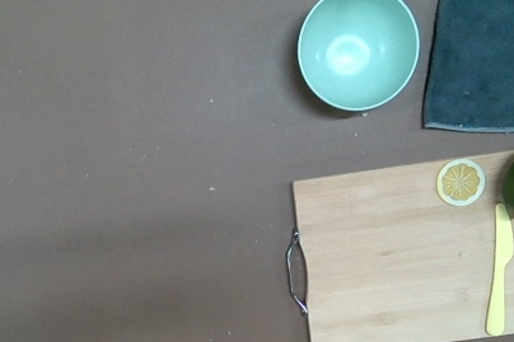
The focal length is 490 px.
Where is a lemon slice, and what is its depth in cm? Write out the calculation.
Position in the image: (462, 182)
Edges: (437, 182), (485, 182)
Size in the image = 485 - 437 = 48 px
Physical size ~ 6.0 cm
Distance = focal length * physical size / size in the image = 490 * 6.0 / 48 = 61.2 cm
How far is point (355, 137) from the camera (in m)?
0.608
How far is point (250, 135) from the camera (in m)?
0.611
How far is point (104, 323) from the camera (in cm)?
66.1
